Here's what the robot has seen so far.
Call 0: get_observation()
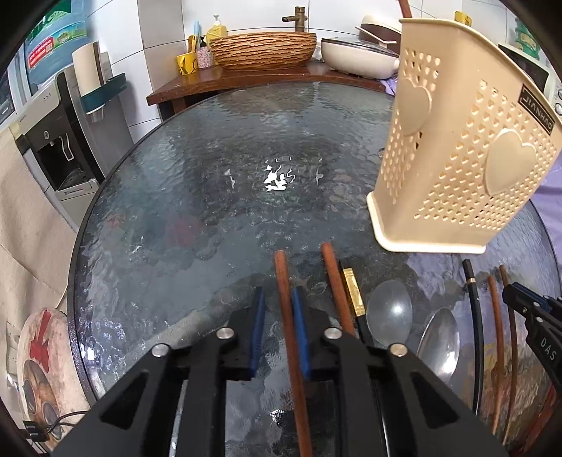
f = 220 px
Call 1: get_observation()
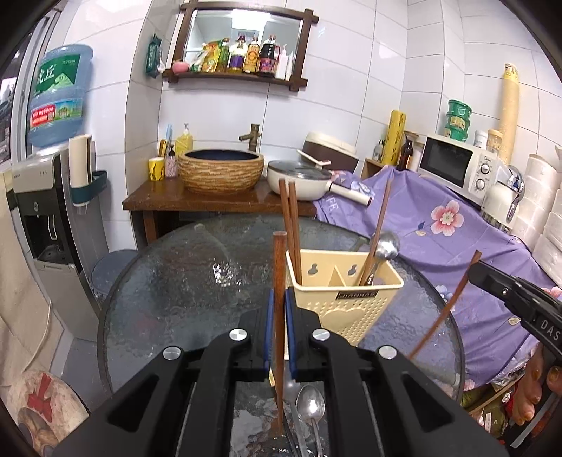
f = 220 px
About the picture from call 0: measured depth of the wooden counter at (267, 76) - 20.0 inches.
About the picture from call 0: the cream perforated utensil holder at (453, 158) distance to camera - 3.1 inches.
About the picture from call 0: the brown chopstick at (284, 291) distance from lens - 5.1 inches.
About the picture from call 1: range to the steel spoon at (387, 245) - 11.1 inches.
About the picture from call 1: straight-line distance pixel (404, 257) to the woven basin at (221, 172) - 29.8 inches.
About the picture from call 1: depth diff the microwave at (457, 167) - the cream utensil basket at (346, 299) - 18.9 inches.
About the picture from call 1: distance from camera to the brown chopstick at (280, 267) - 4.4 inches.
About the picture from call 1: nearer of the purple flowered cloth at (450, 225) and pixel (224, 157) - The purple flowered cloth at (450, 225).
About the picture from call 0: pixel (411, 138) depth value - 3.8 inches.
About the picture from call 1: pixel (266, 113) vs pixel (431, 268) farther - Pixel (266, 113).
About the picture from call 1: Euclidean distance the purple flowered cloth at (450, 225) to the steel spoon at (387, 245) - 26.1 inches.
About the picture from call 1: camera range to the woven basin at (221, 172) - 29.6 inches.
